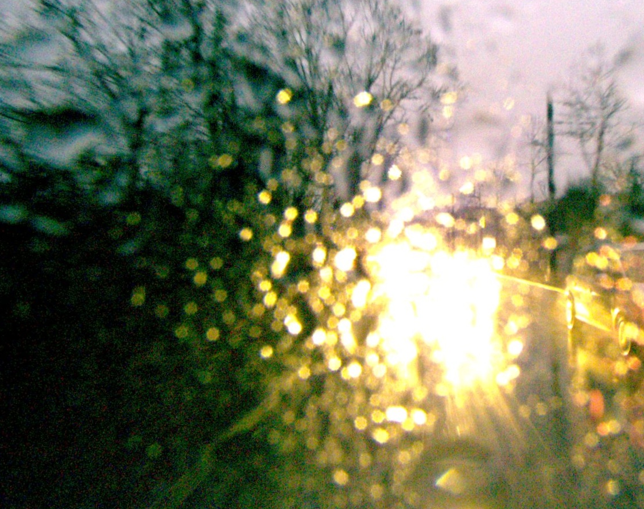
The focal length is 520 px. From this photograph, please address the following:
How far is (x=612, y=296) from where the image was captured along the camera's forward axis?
7221 millimetres

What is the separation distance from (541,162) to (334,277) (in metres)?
13.0

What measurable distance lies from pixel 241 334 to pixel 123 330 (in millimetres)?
2095

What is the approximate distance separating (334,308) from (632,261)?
312 inches

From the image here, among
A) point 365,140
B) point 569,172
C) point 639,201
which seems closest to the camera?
point 365,140

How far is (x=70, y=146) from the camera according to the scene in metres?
10.4

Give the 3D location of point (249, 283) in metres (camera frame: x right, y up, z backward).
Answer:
(-1.57, -0.67, -12.54)

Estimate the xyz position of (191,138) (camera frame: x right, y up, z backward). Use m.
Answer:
(-3.37, 3.11, -15.00)

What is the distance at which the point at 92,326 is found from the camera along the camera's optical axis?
6814 mm

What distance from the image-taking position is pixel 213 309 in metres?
9.65

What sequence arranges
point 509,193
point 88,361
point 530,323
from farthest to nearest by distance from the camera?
point 509,193 > point 530,323 > point 88,361

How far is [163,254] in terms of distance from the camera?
38.9 feet

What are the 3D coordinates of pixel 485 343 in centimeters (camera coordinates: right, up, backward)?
(294, -160, -900)

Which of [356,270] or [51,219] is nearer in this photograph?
[51,219]

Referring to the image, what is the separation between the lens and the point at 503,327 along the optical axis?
10971 millimetres

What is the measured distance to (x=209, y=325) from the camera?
8769 millimetres

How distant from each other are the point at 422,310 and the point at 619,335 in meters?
9.19

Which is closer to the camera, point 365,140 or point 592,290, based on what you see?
point 592,290

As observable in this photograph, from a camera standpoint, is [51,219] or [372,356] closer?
[372,356]

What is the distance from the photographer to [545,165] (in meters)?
26.1

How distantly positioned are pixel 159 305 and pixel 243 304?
2.37m

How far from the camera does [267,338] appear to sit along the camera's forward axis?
29.4ft

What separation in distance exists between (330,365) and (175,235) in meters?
7.03
